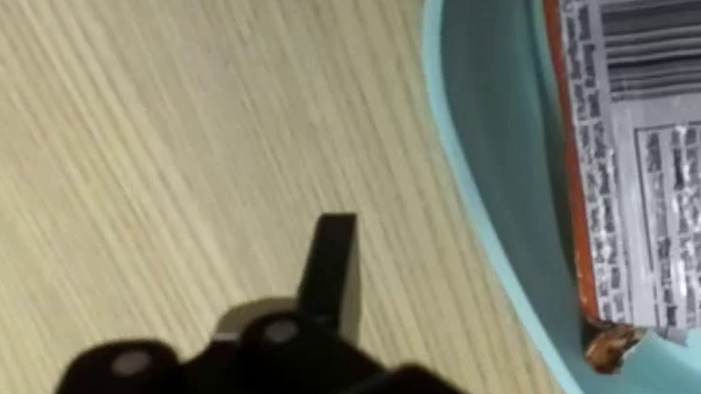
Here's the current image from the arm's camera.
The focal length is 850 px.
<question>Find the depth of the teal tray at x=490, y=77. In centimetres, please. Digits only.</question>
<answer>18.7</answer>
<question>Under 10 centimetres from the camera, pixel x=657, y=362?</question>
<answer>No</answer>
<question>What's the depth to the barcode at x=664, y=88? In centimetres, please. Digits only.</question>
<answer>16.0</answer>
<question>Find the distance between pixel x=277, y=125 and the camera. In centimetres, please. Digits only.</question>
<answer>22.6</answer>
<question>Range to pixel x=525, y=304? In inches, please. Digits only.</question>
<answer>7.6</answer>
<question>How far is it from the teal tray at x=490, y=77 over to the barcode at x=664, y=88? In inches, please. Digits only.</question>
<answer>1.6</answer>
